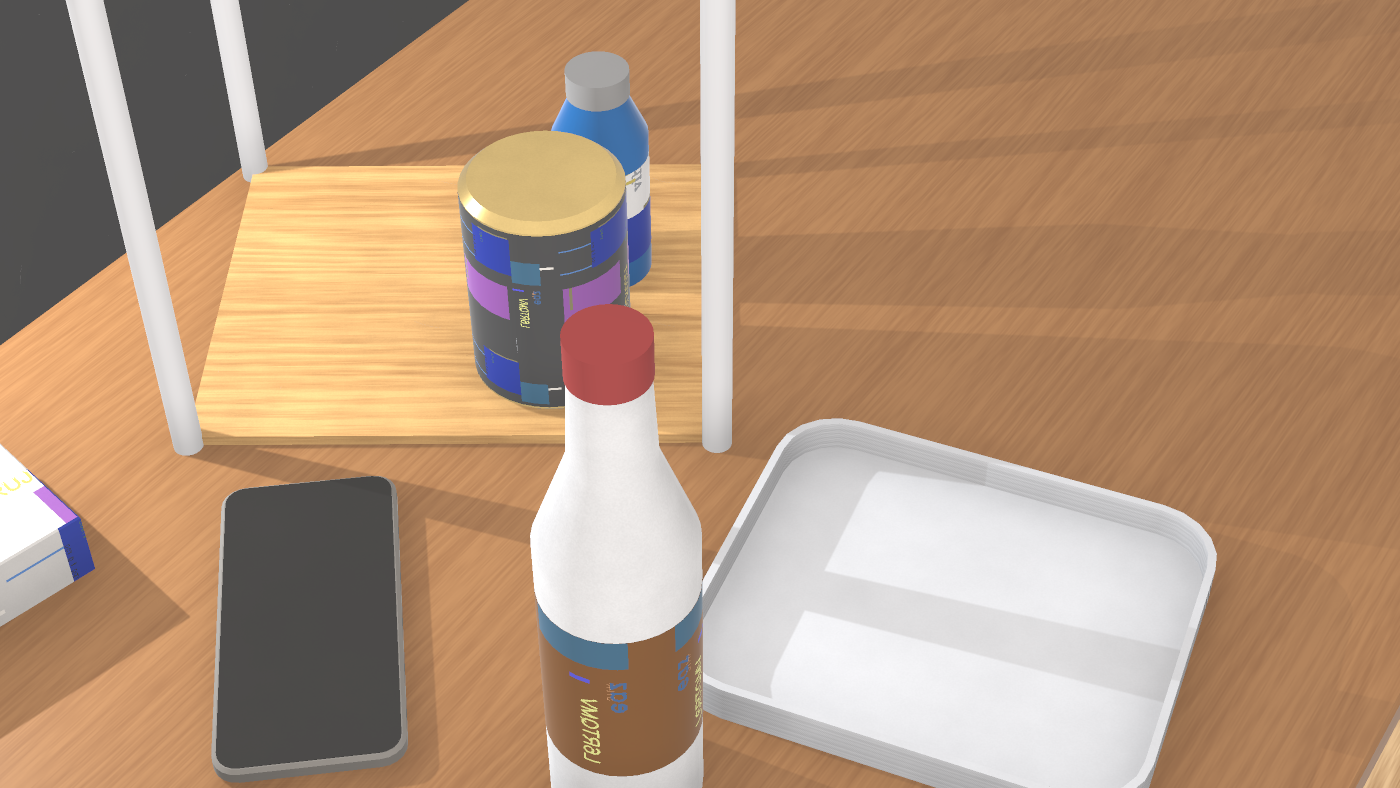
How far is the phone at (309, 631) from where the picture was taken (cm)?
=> About 88.0 centimeters.
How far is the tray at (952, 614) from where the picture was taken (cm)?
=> About 89.2 centimeters.
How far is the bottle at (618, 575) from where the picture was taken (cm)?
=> About 71.6 centimeters.
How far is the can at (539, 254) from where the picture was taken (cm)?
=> About 91.4 centimeters.
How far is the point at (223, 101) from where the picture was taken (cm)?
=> About 143.8 centimeters.
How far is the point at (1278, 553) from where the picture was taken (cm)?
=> About 92.1 centimeters.
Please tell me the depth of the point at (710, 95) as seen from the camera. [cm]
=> About 83.5 centimeters.
